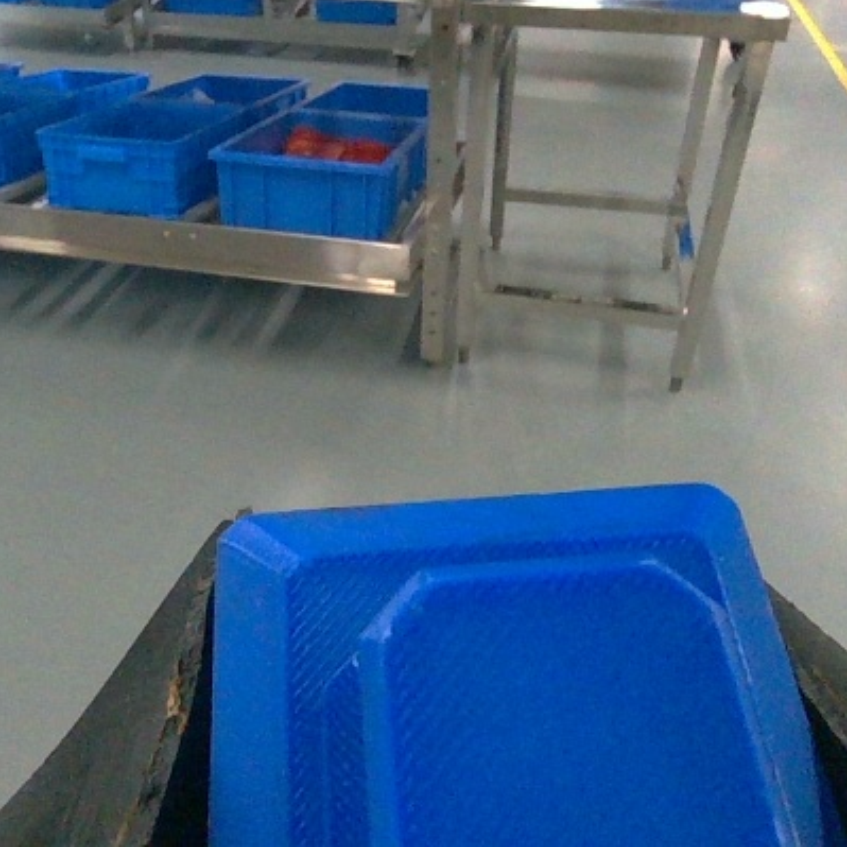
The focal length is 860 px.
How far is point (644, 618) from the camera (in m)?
0.07
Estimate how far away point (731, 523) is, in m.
0.07
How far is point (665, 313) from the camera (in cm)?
180.9
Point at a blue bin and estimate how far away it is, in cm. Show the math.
Position in the image: (274, 189)
Endpoints: (214, 162), (406, 181)
Size in the image = √((406 - 214)² + (181 - 162)²) = 193 px
True size ≈ 37.7 cm
Distance from the camera = focal length · true size / size in the image = 860 · 37.7 / 193 = 168.0 cm
